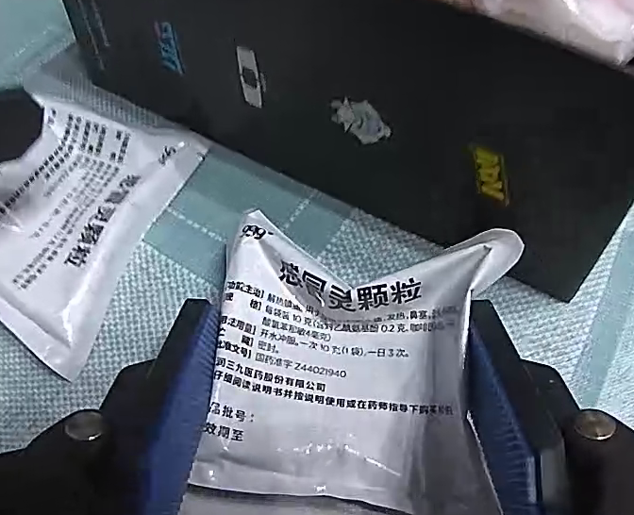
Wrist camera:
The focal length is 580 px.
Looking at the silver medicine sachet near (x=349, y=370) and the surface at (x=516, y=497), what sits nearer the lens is the surface at (x=516, y=497).
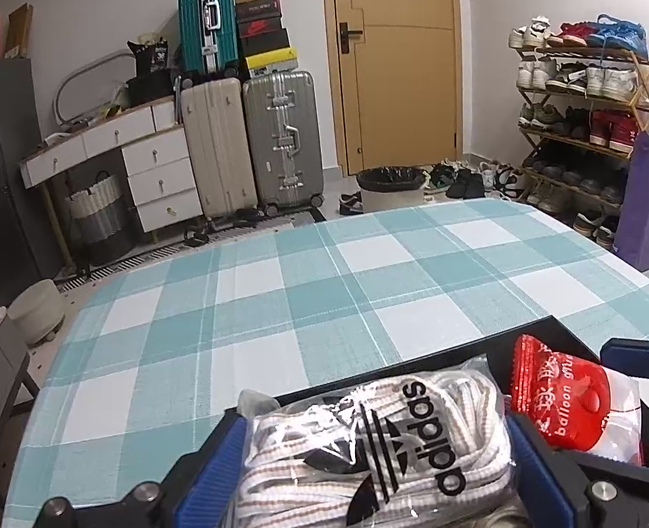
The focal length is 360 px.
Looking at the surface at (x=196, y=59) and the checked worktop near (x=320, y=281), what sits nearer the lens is the checked worktop near (x=320, y=281).
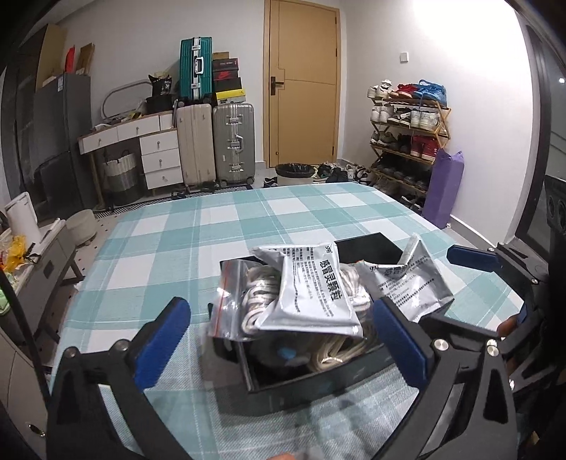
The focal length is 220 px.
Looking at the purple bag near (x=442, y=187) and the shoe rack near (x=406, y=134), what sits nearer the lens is the purple bag.
